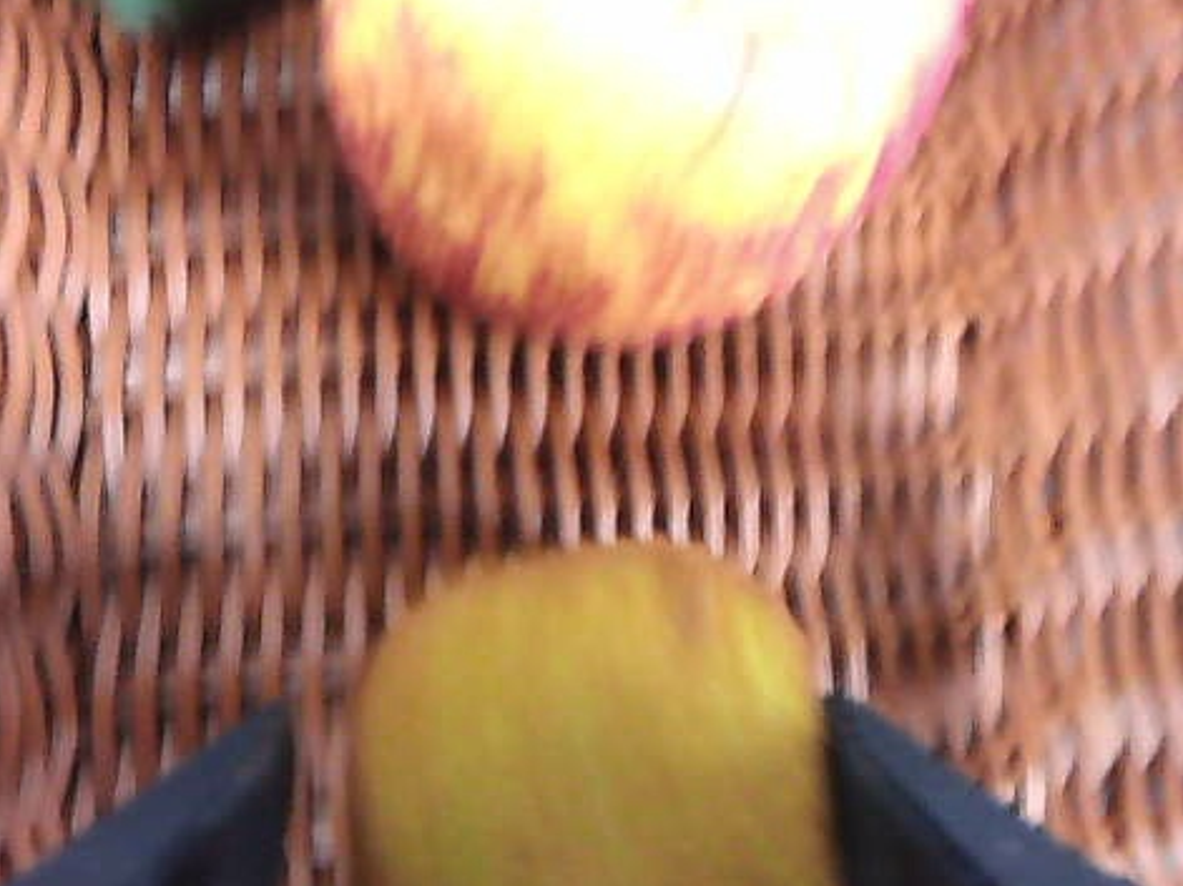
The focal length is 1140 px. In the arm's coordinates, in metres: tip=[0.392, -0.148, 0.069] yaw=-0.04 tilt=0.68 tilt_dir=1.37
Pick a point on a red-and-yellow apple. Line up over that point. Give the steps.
Red-and-yellow apple: pixel (646, 79)
Where the gripper would land: (570, 729)
Error right in the image ≈ 0.004 m
Error up in the image ≈ 0.055 m
Image right, in the arm's axes = (cos(yaw), sin(yaw)) = (cos(-0.04), sin(-0.04)) = (0.999, -0.040)
Image up, in the arm's axes = (-sin(yaw), cos(yaw)) = (0.040, 0.999)
Move = error right × image right + error up × image up = 0.004 × (0.999, -0.040) + 0.055 × (0.040, 0.999) = (0.006, 0.055) m
Goal = tip + move = (0.392, -0.148) + (0.006, 0.055) = (0.398, -0.093) m
Length of the move = √(0.006² + 0.055²) = 0.055 m
Lined up to begin with (within 0.02 m)? 0.055 ≥ 0.02, so no
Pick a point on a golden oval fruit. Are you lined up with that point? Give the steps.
Golden oval fruit: pixel (594, 819)
Where the gripper would land: (570, 729)
Error right in the image ≈ 0.000 m
Error up in the image ≈ -0.010 m
Image right, in the arm's axes = (cos(yaw), sin(yaw)) = (cos(-0.04), sin(-0.04)) = (0.999, -0.040)
Image up, in the arm's axes = (-sin(yaw), cos(yaw)) = (0.040, 0.999)
Move = error right × image right + error up × image up = 0.000 × (0.999, -0.040) + (-0.010) × (0.040, 0.999) = (0.000, -0.010) m
Goal = tip + move = (0.392, -0.148) + (0.000, -0.010) = (0.392, -0.158) m
Length of the move = √(0.000² + (-0.010)²) = 0.010 m
Lined up (within 0.02 m)? 0.010 < 0.02, so yes
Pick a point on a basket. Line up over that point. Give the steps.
Basket: pixel (43, 503)
Where the gripper would land: (570, 729)
Error right in the image ≈ -0.064 m
Error up in the image ≈ 0.029 m
Image right, in the arm's axes = (cos(yaw), sin(yaw)) = (cos(-0.04), sin(-0.04)) = (0.999, -0.040)
Image up, in the arm's axes = (-sin(yaw), cos(yaw)) = (0.040, 0.999)
Move = error right × image right + error up × image up = -0.064 × (0.999, -0.040) + 0.029 × (0.040, 0.999) = (-0.063, 0.032) m
Goal = tip + move = (0.392, -0.148) + (-0.063, 0.032) = (0.329, -0.116) m
Length of the move = √((-0.063)² + 0.032²) = 0.071 m
Lined up to begin with (within 0.02 m)? 0.071 ≥ 0.02, so no
